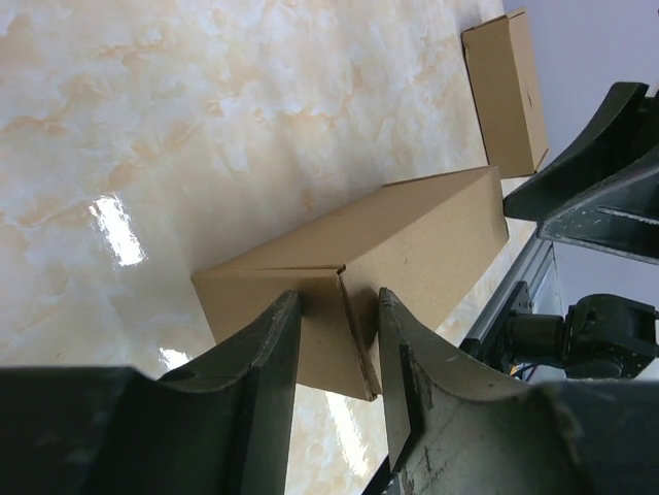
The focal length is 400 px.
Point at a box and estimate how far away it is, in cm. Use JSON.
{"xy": [497, 45], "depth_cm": 44.0}
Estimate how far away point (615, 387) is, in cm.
3.3
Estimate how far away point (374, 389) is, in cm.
14.4
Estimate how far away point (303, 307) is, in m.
0.148
